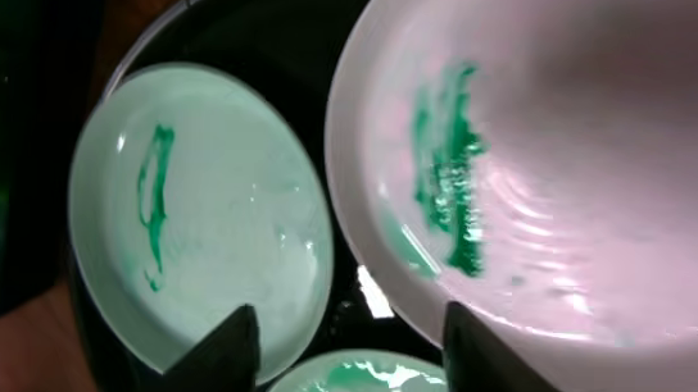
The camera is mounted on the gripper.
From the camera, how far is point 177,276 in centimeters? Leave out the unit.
26.0

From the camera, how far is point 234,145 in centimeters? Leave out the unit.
22.7

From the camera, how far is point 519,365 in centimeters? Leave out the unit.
6.7

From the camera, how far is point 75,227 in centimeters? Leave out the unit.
26.8

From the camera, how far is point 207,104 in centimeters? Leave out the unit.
22.5

